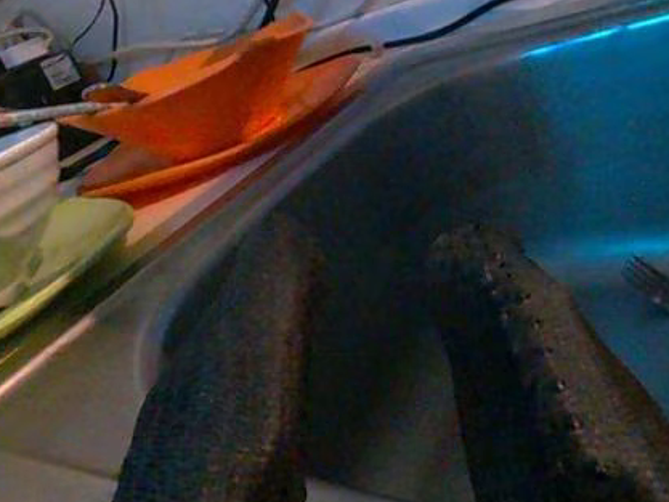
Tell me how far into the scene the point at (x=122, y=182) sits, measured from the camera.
around 41.3 cm
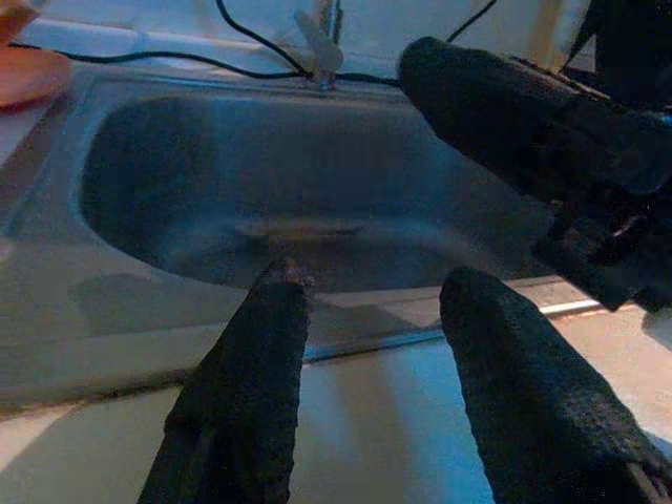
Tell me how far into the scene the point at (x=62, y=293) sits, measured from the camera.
around 13.9 cm
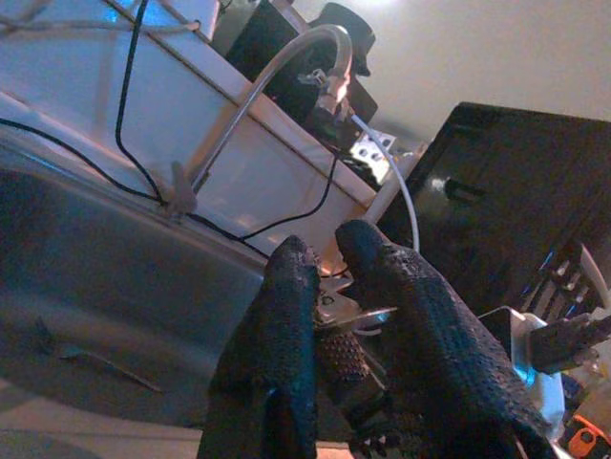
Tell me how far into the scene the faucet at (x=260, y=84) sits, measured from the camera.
around 53.7 cm
